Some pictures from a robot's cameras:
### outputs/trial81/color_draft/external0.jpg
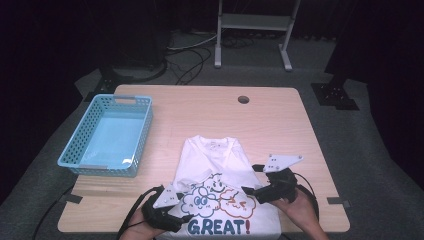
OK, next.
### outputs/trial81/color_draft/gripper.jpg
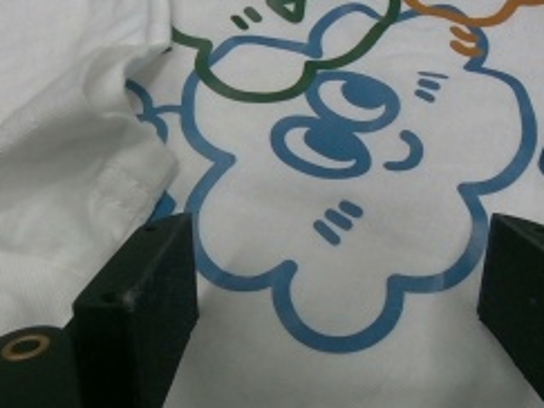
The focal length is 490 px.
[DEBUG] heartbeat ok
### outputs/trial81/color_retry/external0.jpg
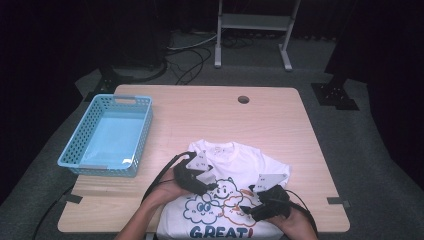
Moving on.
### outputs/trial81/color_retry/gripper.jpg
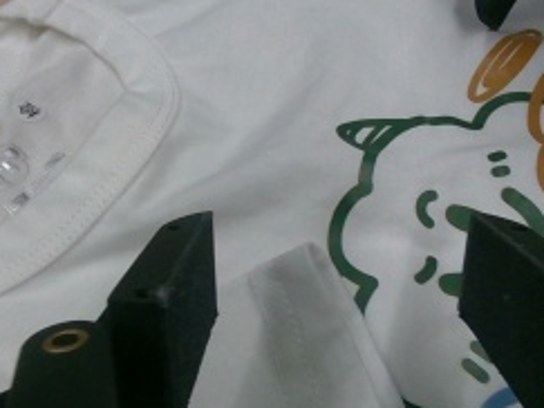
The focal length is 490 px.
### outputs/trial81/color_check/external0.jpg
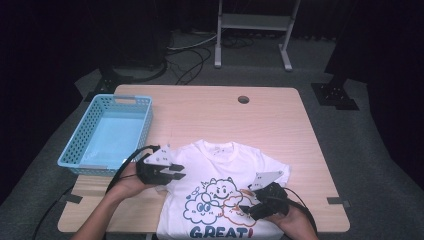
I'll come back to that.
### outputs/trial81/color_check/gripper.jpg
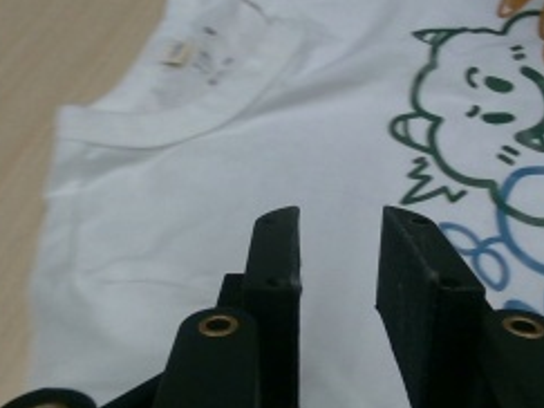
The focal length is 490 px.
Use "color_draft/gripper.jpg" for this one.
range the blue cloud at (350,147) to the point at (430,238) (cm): 3.2
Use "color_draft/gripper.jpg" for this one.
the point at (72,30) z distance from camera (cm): 15.6
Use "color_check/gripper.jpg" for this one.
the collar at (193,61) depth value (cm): 24.7
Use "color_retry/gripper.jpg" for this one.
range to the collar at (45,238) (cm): 14.5
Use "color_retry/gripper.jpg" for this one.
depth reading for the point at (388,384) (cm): 11.5
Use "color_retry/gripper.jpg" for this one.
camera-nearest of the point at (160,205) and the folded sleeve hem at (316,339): folded sleeve hem at (316,339)
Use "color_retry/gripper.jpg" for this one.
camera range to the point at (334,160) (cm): 15.0
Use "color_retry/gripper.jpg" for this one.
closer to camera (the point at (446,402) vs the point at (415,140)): point at (446,402)
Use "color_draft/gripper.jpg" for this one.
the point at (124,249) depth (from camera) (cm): 7.6
